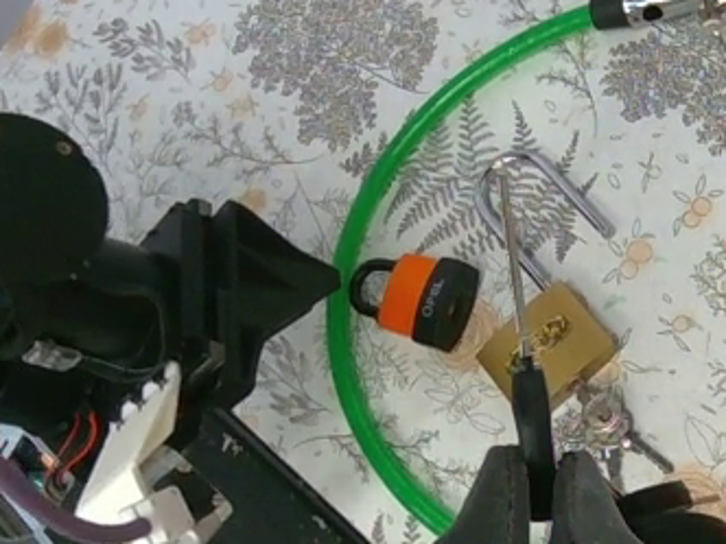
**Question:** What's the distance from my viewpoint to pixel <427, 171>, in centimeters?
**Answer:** 52.9 centimeters

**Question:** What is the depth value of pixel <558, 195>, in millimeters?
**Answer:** 480 millimeters

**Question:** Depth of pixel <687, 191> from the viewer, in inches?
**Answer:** 17.4 inches

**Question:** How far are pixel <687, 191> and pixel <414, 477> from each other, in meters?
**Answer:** 0.196 meters

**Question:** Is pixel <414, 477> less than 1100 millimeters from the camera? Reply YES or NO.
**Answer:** YES

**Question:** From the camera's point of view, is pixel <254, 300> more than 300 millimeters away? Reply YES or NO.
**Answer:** YES

